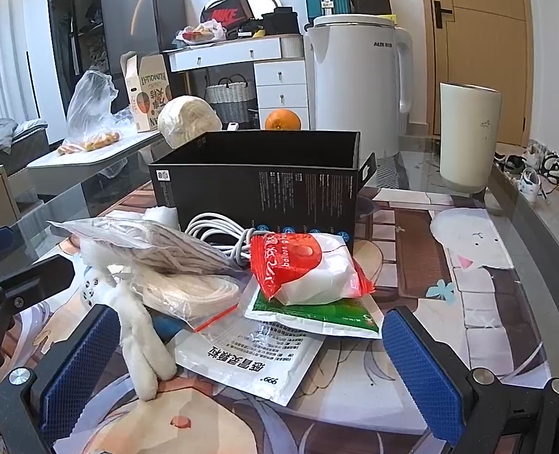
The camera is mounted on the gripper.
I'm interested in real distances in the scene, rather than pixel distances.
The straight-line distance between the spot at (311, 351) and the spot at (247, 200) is 0.13 metres.
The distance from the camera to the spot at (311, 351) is 0.16 metres.
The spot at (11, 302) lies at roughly 0.10 metres from the camera.
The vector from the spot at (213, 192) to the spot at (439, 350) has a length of 0.21 metres.
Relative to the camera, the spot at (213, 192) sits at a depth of 0.26 metres.
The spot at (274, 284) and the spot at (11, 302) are 0.13 metres apart.
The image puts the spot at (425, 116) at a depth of 2.19 metres.
